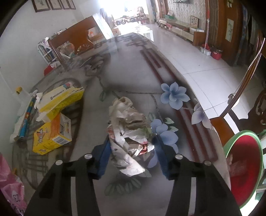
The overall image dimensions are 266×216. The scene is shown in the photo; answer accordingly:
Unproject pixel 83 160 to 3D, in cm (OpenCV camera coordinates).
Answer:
(-4.1, 4.0, 7.0)

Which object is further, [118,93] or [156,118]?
[118,93]

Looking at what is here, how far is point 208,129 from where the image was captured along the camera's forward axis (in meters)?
0.130

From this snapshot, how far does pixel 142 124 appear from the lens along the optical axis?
0.383ft

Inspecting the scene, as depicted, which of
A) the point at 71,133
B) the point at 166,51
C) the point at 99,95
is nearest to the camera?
the point at 71,133

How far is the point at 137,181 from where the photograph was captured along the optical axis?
0.119 metres

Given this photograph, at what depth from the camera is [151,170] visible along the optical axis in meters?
0.124

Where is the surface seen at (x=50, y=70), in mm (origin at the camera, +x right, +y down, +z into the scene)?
(-809, -407, 689)

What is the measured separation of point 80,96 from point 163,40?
2.516 m

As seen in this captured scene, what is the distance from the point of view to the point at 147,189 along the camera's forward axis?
0.360 ft

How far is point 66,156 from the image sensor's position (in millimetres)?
160

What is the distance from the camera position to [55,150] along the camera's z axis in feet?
0.560

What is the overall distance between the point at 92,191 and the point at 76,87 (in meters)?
0.288

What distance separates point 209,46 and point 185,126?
2.205m

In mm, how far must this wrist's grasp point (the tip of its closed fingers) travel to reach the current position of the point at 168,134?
54

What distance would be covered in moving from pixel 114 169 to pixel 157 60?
0.874 feet

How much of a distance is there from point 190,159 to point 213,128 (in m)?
0.068

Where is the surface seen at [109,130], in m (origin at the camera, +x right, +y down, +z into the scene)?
(-0.026, 0.020, 0.110)

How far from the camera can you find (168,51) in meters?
1.592

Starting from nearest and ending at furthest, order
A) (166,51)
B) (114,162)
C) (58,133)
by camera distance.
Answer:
(114,162) < (58,133) < (166,51)

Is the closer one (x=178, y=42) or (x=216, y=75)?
(x=216, y=75)

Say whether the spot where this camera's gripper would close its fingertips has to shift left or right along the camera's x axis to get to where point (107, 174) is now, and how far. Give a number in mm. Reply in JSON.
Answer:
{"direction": "left", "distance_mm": 40}

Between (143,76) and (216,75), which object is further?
(216,75)

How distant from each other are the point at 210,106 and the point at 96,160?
1.219 m

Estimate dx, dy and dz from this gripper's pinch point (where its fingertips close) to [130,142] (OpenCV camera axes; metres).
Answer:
(-0.004, -0.002, -0.018)

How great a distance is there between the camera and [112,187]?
0.120 meters

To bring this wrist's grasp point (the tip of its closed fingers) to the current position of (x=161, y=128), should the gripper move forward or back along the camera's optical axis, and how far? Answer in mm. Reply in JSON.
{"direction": "forward", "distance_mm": 23}
